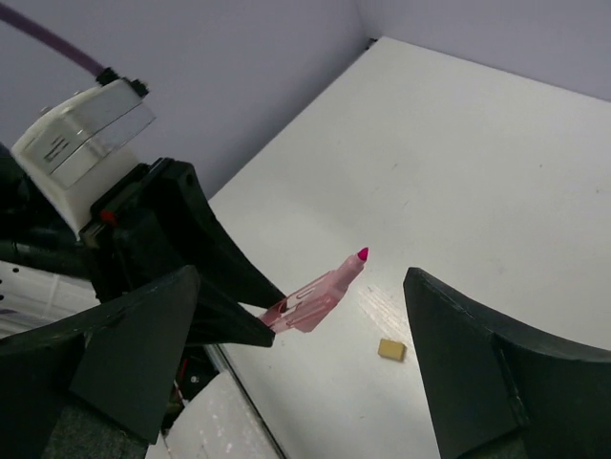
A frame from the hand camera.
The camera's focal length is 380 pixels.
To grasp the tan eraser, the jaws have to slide right.
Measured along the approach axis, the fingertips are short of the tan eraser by 11.8cm.
